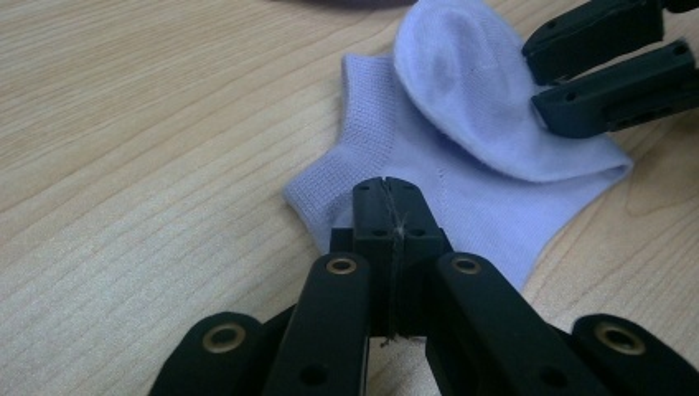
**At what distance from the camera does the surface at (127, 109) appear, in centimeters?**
12.4 centimeters

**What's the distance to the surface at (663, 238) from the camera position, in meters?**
0.123 meters

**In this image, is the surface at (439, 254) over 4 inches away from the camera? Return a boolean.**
false

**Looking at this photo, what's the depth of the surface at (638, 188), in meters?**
0.131 meters

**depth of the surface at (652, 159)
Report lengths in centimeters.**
13.7 centimeters

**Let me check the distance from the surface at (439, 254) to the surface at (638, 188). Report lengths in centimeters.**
10.6 centimeters

